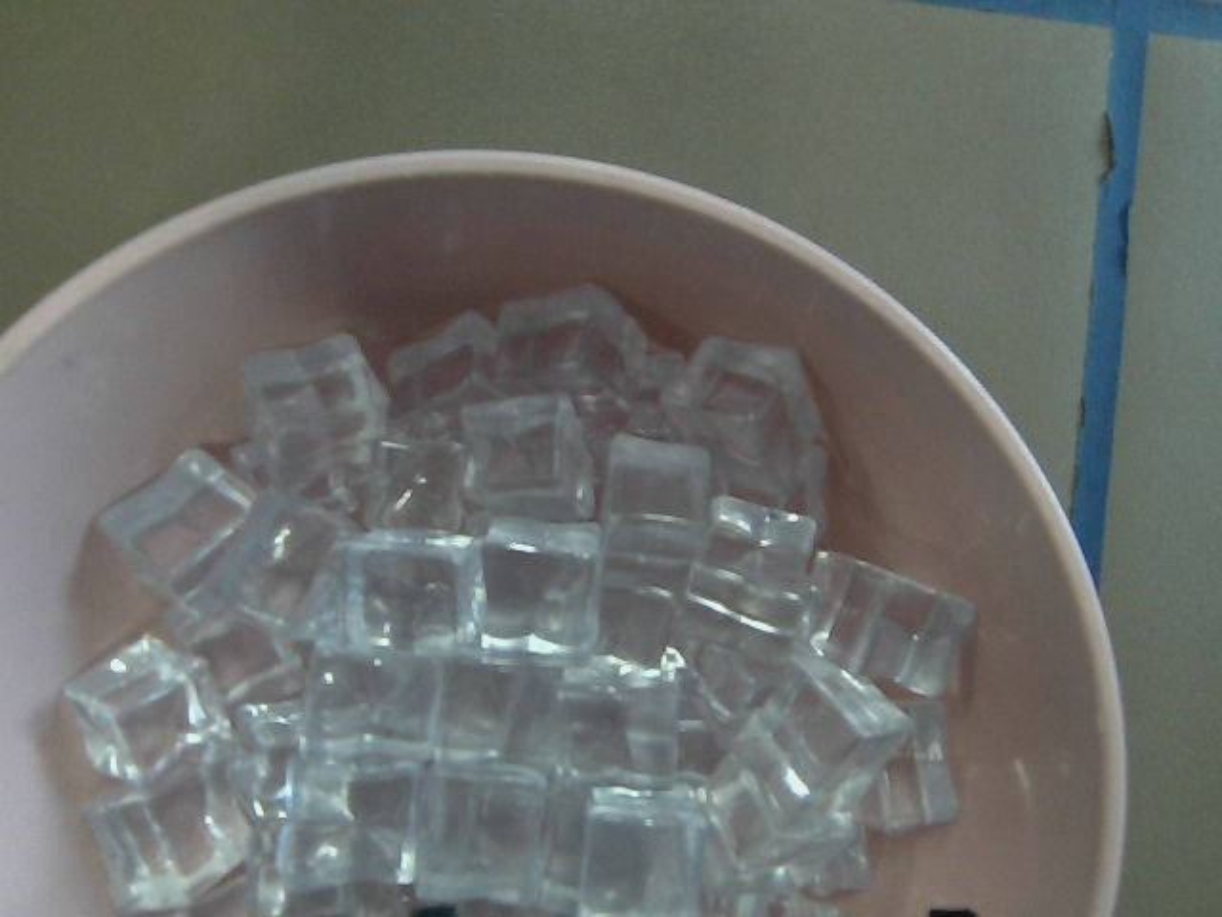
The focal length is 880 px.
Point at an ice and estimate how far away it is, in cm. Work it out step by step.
Pixel: (146, 705)
Endpoints: (83, 737), (207, 675)
Span in pixels = sqrt((207 - 83)^2 + (737 - 675)^2) = 139 px
Physical span ≈ 2.6 cm
Distance = focal length * physical span / span in pixels = 880 * 2.6 / 139 = 16.5 cm
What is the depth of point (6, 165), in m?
0.219
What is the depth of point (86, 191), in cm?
22.1
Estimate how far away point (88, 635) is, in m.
0.176
